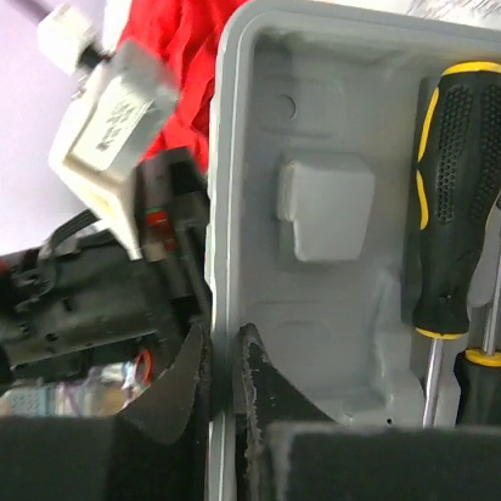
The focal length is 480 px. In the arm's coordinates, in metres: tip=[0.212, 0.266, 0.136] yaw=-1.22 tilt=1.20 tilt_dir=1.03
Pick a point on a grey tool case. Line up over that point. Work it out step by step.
Grey tool case: pixel (321, 305)
Going straight down, the gripper lands at: (266, 328)
Gap right in the image ≈ 0.008 m
Gap up in the image ≈ 0.008 m
Image right, in the arm's axes = (cos(yaw), sin(yaw)) = (cos(-1.22), sin(-1.22)) = (0.344, -0.939)
Image up, in the arm's axes = (-sin(yaw), cos(yaw)) = (0.939, 0.344)
Move = gap right × image right + gap up × image up = 0.008 × (0.344, -0.939) + 0.008 × (0.939, 0.344) = (0.010, -0.005) m
Goal = tip + move = (0.212, 0.266) + (0.010, -0.005) = (0.222, 0.261) m
Distance to move = √(0.010² + (-0.005)²) = 0.011 m
Lined up before moving (within 0.02 m)? 0.011 < 0.02, so yes
